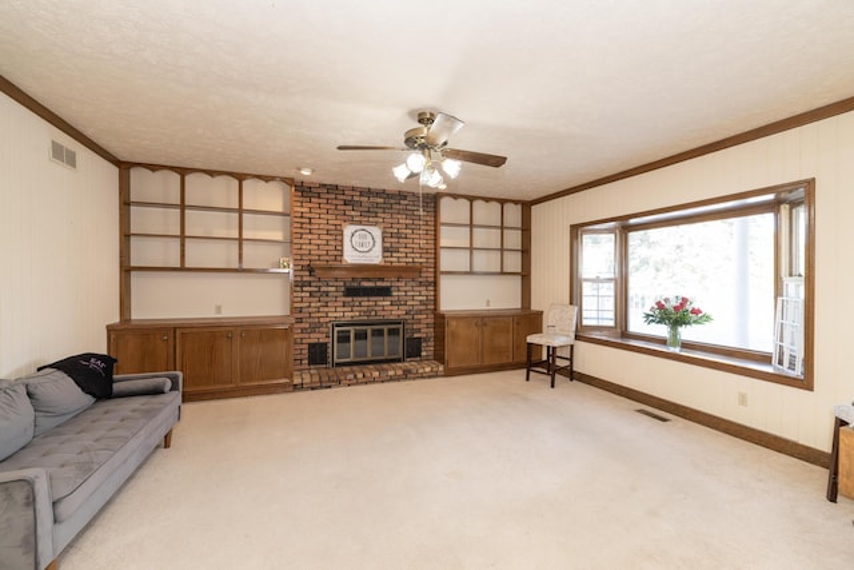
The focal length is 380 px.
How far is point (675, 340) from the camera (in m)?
4.125
